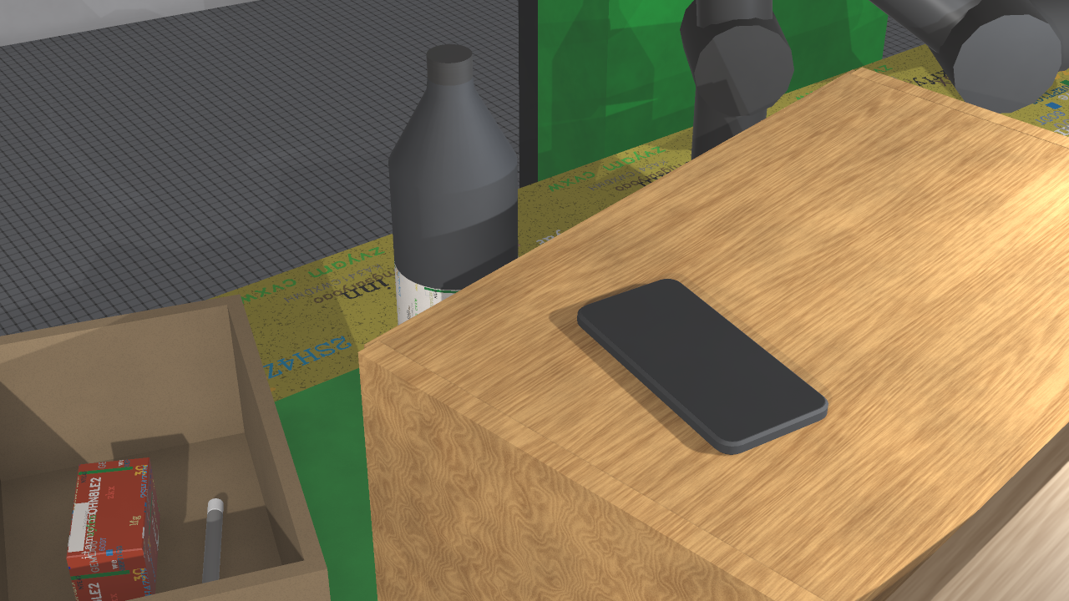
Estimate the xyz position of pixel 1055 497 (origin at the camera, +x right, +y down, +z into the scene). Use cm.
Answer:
(30.6, 11.6, 88.6)

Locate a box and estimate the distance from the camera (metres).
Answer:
(114, 532), 0.975 metres

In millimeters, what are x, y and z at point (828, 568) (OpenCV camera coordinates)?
(132, 120, 675)

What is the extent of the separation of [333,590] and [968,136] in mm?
527

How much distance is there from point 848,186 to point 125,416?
1.782 feet

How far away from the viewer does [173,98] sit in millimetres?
3600

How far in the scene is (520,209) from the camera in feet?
4.713

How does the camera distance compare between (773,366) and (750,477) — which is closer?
(750,477)

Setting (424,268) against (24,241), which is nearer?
(424,268)

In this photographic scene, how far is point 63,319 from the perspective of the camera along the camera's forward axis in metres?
2.823

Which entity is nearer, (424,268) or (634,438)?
(634,438)

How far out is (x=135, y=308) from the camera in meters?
2.853

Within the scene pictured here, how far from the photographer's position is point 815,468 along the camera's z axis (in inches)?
28.83

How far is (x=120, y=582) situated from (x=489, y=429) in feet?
1.140

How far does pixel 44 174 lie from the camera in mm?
3291

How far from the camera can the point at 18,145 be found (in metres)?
3.401

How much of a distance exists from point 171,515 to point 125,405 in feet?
0.301

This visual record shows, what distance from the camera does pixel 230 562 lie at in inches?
40.53
